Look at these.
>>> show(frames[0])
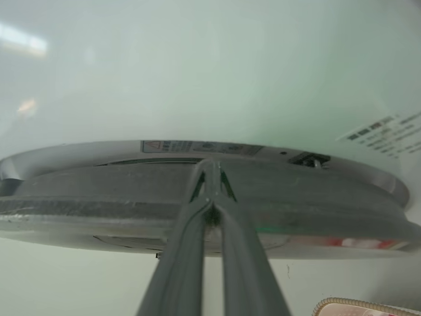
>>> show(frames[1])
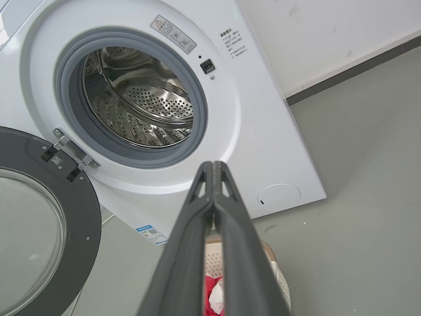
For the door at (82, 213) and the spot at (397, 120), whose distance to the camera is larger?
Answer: spot at (397, 120)
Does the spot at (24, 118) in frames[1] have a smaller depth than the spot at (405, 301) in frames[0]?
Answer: no
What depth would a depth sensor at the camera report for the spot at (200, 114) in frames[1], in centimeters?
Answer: 50.2
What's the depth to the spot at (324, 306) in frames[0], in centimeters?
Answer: 47.2
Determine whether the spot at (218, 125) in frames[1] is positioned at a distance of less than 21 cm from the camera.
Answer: no
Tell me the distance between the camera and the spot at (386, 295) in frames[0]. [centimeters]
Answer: 46.3
